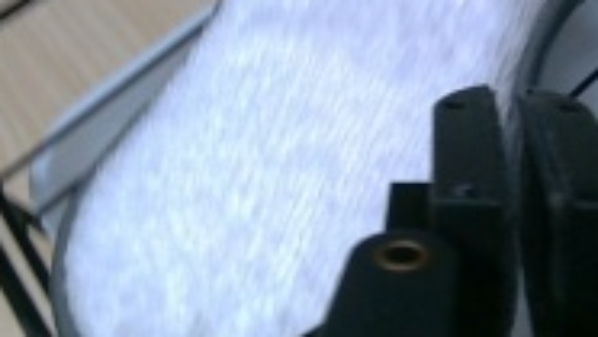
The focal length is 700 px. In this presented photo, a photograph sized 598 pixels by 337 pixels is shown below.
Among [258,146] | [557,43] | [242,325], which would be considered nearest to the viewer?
[242,325]

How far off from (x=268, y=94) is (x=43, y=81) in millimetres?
126

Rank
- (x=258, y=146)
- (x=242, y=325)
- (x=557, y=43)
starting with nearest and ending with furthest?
(x=242, y=325) < (x=258, y=146) < (x=557, y=43)

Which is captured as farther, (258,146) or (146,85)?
(146,85)

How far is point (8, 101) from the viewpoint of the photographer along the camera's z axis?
0.247 m

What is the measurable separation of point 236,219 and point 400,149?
3.4cm

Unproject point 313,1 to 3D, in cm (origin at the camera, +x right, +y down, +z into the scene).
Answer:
(0.3, -3.7, 15.3)

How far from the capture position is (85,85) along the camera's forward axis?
0.240 metres

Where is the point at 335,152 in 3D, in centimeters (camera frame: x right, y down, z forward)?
(0.8, -0.3, 13.8)

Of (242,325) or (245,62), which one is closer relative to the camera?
(242,325)

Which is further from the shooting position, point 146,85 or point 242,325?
point 146,85

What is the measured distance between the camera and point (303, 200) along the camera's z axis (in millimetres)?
137

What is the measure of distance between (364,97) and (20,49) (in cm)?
15.9

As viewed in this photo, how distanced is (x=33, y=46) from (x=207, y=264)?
14.9 centimetres

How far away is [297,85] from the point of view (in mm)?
146

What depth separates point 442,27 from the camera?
14.2 centimetres

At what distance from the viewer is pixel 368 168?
0.443 ft

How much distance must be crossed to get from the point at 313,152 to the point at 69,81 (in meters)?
0.131

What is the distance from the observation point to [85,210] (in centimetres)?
15.6

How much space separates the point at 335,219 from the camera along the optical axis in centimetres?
13.3

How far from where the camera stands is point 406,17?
0.476 ft

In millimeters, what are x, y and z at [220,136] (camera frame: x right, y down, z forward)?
(-15, -7, 148)

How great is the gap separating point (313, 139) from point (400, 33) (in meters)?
0.029
